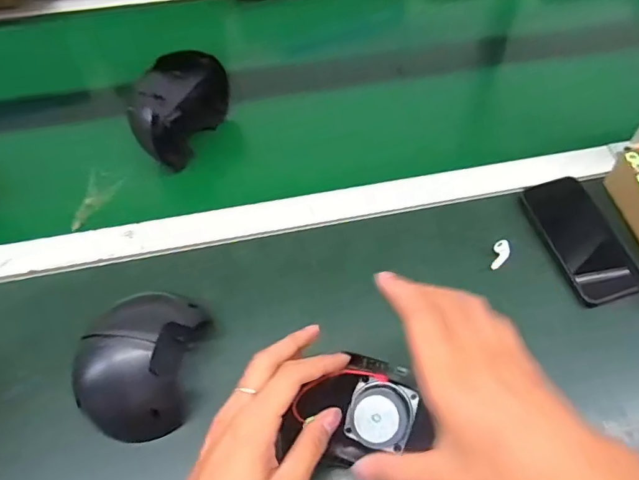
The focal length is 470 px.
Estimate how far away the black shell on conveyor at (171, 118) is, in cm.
53.1
